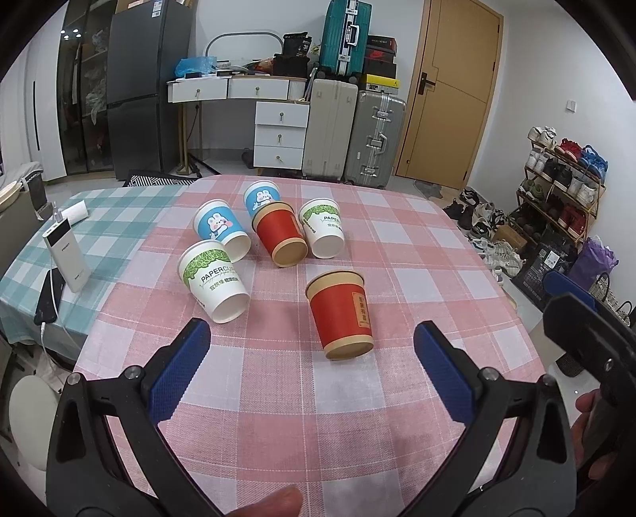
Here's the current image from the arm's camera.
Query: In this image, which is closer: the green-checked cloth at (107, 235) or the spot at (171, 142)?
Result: green-checked cloth at (107, 235)
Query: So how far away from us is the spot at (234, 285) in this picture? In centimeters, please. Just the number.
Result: 26.2
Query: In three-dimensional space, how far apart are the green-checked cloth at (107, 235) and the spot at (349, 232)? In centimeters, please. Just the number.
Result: 62.1
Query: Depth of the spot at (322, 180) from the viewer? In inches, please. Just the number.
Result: 68.8
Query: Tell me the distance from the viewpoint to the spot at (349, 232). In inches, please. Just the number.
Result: 18.7
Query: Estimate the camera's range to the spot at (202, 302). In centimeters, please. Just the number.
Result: 25.7
